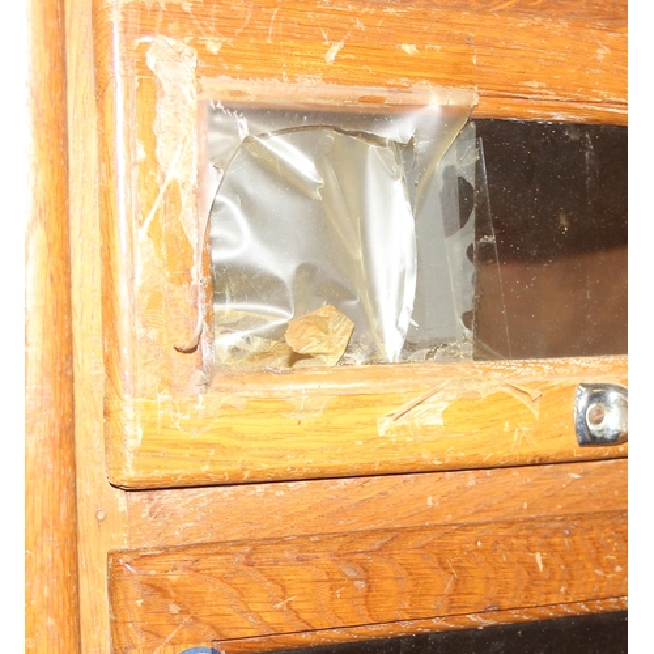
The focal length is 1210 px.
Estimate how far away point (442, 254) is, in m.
0.532
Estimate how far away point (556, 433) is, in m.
0.511
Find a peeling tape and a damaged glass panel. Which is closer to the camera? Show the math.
Peeling tape: at (179, 149), depth ≈ 47.2 cm
Damaged glass panel: at (342, 233), depth ≈ 52.0 cm
Comparison: 47.2 < 52.0
Closer to the camera: peeling tape
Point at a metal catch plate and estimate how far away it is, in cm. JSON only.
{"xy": [601, 413], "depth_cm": 51.4}
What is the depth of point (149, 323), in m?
0.472
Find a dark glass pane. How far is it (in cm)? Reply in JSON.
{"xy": [550, 241], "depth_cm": 54.9}
